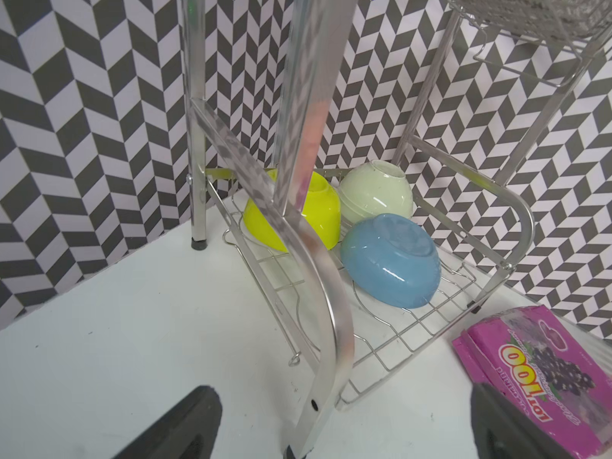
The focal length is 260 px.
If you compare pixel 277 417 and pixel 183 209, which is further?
pixel 183 209

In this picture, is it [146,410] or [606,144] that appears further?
[606,144]

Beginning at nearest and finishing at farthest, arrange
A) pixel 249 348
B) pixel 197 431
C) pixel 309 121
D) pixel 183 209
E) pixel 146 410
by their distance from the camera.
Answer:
1. pixel 197 431
2. pixel 309 121
3. pixel 146 410
4. pixel 249 348
5. pixel 183 209

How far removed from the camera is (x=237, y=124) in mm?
421

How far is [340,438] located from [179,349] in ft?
0.528

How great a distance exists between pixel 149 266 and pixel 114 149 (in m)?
0.123

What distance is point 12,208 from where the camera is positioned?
23.3 centimetres

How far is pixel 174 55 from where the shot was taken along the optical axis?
0.957 feet

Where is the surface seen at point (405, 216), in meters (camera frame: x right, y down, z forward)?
(0.141, -0.017, 0.357)

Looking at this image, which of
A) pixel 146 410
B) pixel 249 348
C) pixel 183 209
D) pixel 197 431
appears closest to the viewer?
pixel 197 431

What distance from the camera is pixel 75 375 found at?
0.682 ft

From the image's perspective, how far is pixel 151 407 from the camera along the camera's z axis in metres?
0.203

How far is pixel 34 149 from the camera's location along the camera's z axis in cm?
22.8

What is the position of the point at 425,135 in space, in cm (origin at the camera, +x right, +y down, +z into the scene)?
(20.3, -14.9, 43.1)

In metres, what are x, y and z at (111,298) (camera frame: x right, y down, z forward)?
(-0.192, 0.064, 0.260)

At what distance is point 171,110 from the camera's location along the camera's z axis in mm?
318

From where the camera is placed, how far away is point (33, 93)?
21.3 centimetres

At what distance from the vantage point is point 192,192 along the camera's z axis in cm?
28.1

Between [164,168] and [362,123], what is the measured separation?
0.329m

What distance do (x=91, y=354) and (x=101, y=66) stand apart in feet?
0.778

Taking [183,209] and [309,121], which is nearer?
[309,121]

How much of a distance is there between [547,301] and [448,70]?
0.403m

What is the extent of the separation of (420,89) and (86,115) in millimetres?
422
